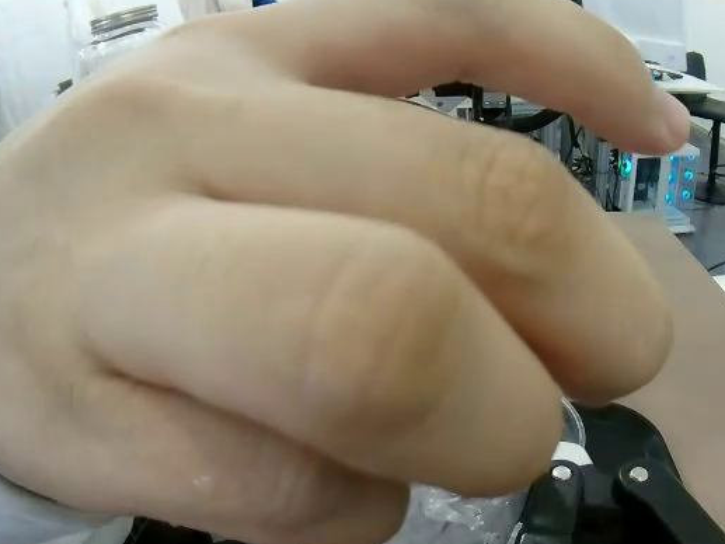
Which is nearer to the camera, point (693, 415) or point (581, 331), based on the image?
point (581, 331)

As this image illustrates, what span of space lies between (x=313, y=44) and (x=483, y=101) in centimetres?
38.9

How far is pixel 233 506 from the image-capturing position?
0.060 metres

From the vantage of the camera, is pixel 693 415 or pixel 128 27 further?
pixel 128 27

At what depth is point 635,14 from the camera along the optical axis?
1811 mm

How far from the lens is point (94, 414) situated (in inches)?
2.60

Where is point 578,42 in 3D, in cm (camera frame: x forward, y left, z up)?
(6.8, -3.3, 3.6)

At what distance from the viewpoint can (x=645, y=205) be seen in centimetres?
236.8

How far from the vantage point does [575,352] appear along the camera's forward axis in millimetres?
62

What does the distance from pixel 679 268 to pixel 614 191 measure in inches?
77.74

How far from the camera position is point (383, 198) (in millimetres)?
63

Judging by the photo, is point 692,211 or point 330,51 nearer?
point 330,51

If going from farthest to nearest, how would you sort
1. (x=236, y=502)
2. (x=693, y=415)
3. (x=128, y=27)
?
1. (x=128, y=27)
2. (x=693, y=415)
3. (x=236, y=502)

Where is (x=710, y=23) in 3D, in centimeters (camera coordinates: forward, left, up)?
(296.6, -268.4, 198.7)

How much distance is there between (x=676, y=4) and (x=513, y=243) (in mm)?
2224

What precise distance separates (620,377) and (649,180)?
8.887 ft

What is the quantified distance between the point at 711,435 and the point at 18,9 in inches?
195.08

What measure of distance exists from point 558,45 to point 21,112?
492.3 centimetres

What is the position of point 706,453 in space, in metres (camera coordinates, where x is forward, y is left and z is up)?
(0.340, -0.288, -0.155)

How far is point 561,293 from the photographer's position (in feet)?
0.201

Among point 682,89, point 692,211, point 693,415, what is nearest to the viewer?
point 693,415

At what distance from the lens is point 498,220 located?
2.46 inches

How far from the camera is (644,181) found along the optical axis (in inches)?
90.70
